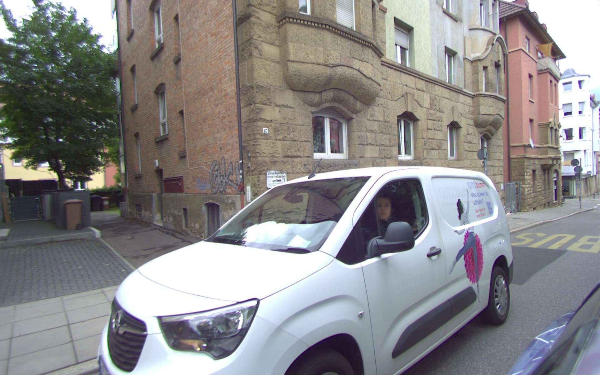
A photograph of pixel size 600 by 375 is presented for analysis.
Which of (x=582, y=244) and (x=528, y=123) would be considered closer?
(x=582, y=244)

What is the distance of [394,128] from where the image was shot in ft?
34.9

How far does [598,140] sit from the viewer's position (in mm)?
47808

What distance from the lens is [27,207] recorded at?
13940 millimetres

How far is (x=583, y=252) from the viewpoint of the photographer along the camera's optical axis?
7.46m

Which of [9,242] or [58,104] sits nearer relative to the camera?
[9,242]

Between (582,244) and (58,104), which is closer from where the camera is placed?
(582,244)

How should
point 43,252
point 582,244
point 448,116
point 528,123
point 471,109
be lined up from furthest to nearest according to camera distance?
1. point 528,123
2. point 471,109
3. point 448,116
4. point 582,244
5. point 43,252

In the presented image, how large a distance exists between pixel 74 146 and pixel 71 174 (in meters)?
2.79

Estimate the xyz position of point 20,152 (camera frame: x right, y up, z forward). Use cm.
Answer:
(-1428, 159, 1607)

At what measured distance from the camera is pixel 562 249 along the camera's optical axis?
25.8ft

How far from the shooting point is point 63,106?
14.4 m

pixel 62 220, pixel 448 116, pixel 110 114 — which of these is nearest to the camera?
pixel 62 220

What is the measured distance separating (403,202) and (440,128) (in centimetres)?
1141

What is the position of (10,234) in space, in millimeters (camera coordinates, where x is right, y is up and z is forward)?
(-8352, -1418, 9071)

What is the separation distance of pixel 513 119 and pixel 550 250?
18197 mm

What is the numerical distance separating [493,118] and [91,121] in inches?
860

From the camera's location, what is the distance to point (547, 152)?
24488 millimetres

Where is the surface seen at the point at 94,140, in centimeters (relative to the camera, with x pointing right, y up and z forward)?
(-1110, 229, 1709)

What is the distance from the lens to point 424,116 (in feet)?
39.6

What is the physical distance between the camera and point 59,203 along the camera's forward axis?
9753 millimetres

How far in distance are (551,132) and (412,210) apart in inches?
1130

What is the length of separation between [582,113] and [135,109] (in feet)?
170
